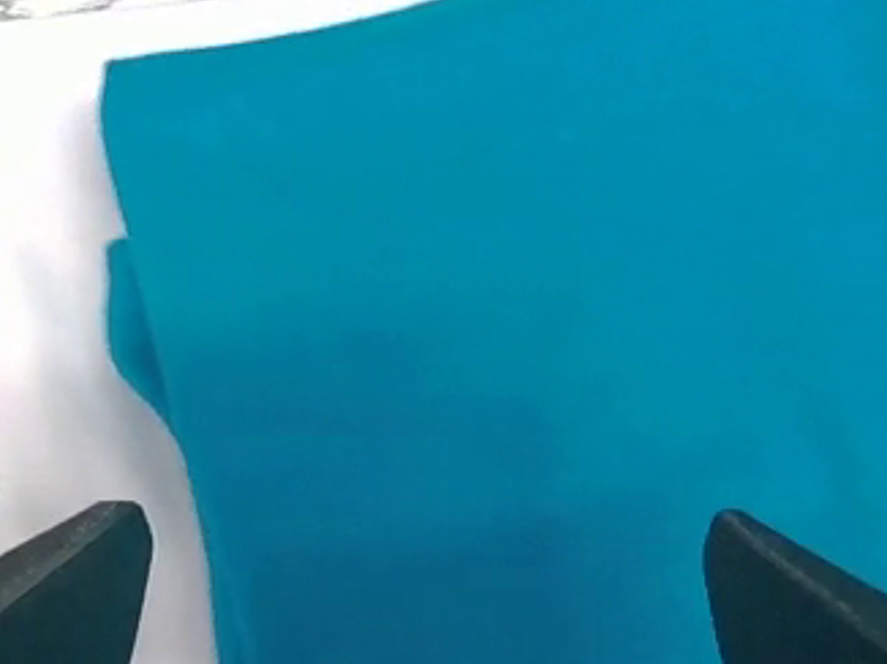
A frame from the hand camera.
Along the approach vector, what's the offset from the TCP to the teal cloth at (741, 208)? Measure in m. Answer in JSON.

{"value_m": 0.095}

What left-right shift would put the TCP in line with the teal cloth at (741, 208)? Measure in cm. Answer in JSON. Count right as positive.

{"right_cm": 6.7}

